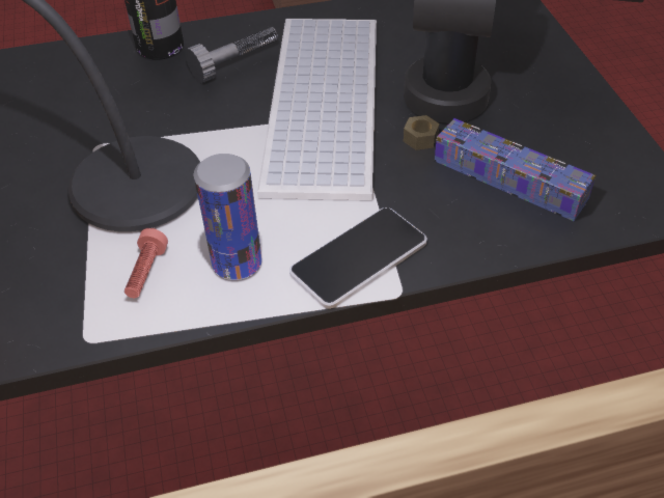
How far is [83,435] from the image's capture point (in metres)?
1.628

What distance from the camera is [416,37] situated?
3.712ft

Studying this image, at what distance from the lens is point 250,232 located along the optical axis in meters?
0.793

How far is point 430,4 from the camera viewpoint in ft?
2.943

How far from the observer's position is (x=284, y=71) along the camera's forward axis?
105.4 cm

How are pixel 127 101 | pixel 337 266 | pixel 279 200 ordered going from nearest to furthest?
pixel 337 266
pixel 279 200
pixel 127 101

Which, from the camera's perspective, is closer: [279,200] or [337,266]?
[337,266]

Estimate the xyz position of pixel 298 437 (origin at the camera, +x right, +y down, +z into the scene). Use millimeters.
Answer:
(-68, 379, 1611)

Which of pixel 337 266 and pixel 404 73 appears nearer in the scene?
pixel 337 266

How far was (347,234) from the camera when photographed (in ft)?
2.835

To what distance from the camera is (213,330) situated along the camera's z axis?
0.793 metres

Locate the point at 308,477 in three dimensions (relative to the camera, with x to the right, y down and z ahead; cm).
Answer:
(-0.8, 8.0, 28.1)

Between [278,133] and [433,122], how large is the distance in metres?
0.188

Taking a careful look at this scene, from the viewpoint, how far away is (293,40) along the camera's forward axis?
1.101m

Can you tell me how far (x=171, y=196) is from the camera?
896 millimetres

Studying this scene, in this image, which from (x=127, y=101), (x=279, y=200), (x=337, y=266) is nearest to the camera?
(x=337, y=266)

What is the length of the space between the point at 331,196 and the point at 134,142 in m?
0.250

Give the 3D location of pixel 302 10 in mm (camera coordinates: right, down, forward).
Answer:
(-44, -352, 1185)

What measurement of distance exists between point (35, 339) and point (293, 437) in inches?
35.27

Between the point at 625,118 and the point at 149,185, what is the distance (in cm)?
59.1

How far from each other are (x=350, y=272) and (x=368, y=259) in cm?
2.6

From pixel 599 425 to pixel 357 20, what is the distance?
93.5 centimetres
